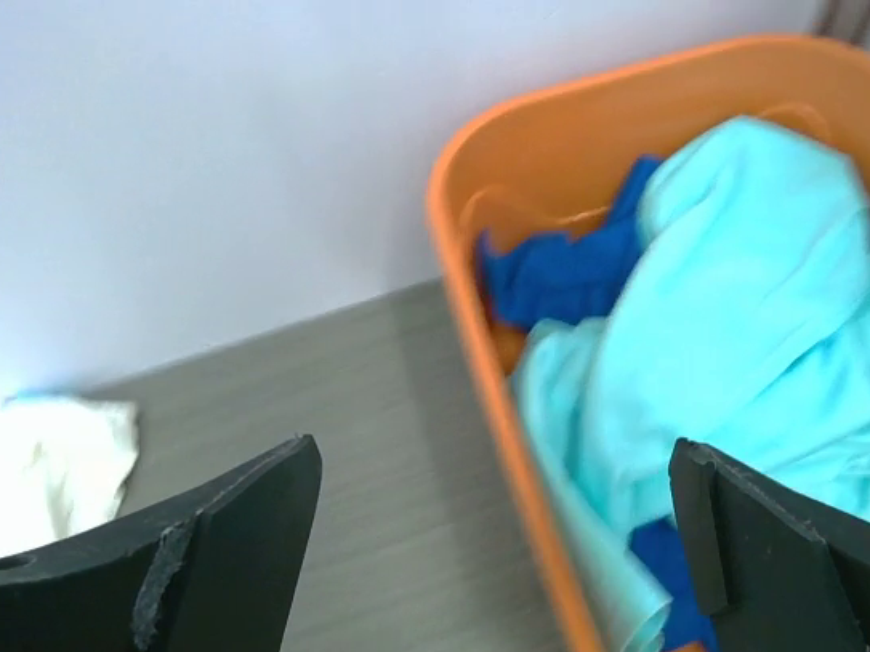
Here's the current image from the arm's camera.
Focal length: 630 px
Distance, please: fingertips to the royal blue garment at <563, 279>. Answer in m. Round it.
about 0.28 metres
Within 0.05 metres, is the end effector aimed at the orange bin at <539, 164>? Reply YES or NO.
NO
How far are the tips of the gripper jaws from the cloth at <64, 452> (m)? Round it.
about 0.40 metres
What is the forward (approach-axis) distance from the jaw tips to the orange bin (m)? Round it.
about 0.28 metres
